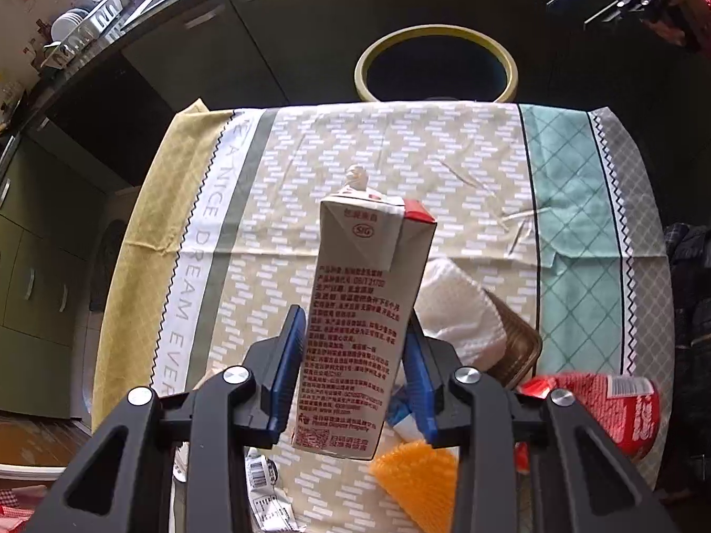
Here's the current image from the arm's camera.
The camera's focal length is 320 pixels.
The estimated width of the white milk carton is 3.2 centimetres.
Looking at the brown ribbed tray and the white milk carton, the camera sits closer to the white milk carton.
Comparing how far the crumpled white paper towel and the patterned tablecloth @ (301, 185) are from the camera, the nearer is the crumpled white paper towel.
